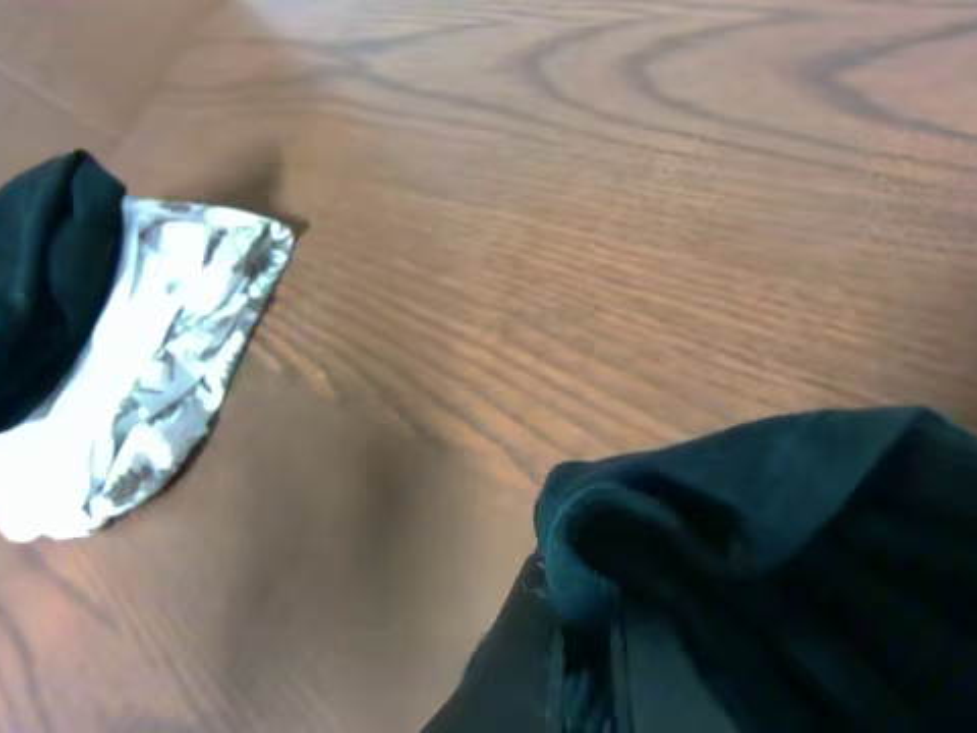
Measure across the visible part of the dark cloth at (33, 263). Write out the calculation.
Real span ≈ 14.8 cm
Edges: (33, 167), (33, 408)
Span in pixels = 408 - 167 = 241 px
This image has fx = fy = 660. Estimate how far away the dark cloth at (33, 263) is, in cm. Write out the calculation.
Depth = focal length · real span / span in pixels = 660 · 14.8 / 241 = 40.5 cm
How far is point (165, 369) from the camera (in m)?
0.414
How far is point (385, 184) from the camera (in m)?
0.450
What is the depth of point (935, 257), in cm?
26.7
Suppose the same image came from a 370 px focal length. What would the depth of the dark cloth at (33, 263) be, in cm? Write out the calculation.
Depth = focal length · real span / span in pixels = 370 · 14.8 / 241 = 22.7 cm
